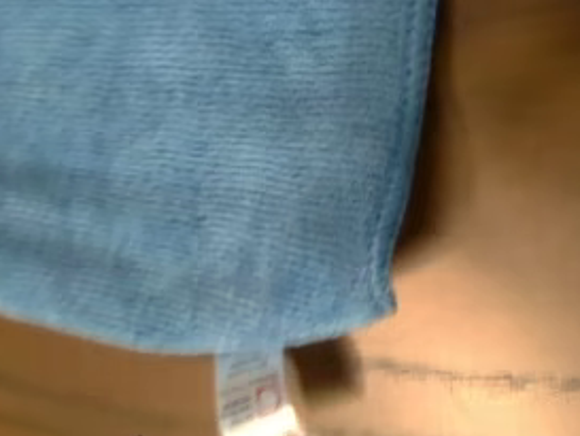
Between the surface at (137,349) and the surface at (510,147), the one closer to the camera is the surface at (510,147).
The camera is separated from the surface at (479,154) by 14.4 cm.
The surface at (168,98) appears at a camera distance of 17.5 cm.
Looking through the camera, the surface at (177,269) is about 18.3 cm away.
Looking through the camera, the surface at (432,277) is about 15.5 cm away.
